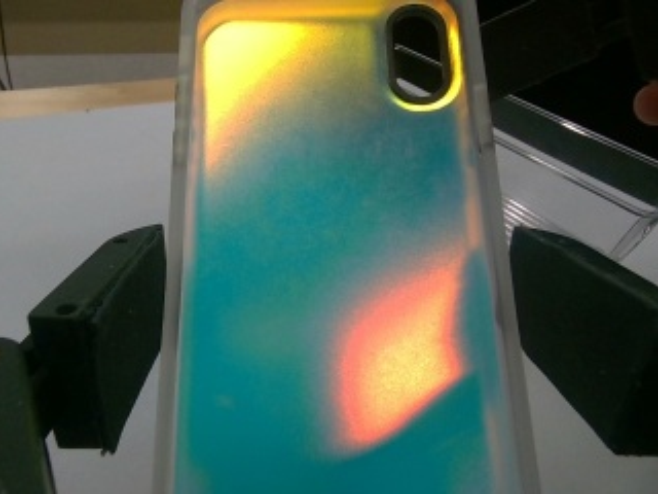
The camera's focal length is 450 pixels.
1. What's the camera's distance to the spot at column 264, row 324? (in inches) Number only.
3.3
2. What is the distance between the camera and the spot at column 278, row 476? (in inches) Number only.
3.0
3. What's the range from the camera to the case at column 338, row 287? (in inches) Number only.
3.4
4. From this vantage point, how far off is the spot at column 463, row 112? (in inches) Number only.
3.7
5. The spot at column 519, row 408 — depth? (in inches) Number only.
3.3
